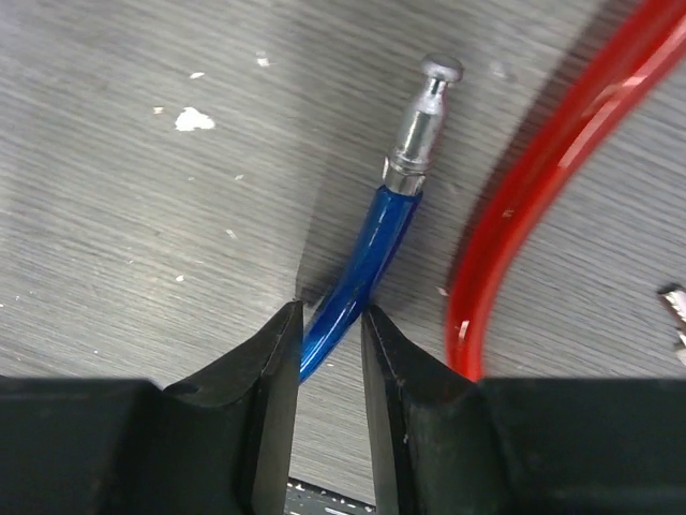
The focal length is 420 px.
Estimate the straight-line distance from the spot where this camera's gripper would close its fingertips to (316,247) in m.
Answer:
0.027

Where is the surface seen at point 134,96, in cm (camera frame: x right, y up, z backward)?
(-5.5, 4.5, -11.4)

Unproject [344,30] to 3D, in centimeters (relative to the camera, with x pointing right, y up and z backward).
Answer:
(0.2, 5.3, -9.5)

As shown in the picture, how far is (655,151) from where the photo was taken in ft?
0.326

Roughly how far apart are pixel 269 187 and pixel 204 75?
3.4cm

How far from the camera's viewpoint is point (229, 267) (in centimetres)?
14.8

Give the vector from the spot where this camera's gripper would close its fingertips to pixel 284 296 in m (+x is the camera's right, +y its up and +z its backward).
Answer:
(-0.017, 0.005, -0.003)

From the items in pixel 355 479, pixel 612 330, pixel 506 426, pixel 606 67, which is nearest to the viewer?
pixel 506 426

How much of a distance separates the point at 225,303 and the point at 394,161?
0.087 metres

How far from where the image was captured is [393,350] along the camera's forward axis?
0.099m

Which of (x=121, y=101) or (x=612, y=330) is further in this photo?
(x=612, y=330)

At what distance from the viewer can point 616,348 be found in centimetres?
14.0

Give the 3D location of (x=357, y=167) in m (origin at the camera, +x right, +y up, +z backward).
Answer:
(0.006, 0.026, -0.116)

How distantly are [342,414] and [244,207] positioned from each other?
112 millimetres

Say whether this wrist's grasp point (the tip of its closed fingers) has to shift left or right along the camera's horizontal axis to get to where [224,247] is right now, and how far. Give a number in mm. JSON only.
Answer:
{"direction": "left", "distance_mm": 36}

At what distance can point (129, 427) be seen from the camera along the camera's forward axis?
3.4cm

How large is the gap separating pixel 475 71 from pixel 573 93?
0.021 meters

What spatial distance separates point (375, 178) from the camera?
11.7cm

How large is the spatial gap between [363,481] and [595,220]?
7.33 inches

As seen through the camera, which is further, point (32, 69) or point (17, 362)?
point (17, 362)

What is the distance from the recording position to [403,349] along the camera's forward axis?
100 millimetres

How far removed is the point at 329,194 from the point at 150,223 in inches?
2.52

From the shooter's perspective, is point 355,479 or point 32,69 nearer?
point 32,69

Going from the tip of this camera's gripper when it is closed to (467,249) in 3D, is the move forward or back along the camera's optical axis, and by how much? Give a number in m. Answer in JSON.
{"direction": "back", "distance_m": 0.024}

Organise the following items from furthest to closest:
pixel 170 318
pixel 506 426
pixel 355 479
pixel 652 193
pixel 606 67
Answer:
pixel 355 479
pixel 170 318
pixel 652 193
pixel 606 67
pixel 506 426

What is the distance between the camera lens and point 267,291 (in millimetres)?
152

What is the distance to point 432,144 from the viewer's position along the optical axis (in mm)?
105
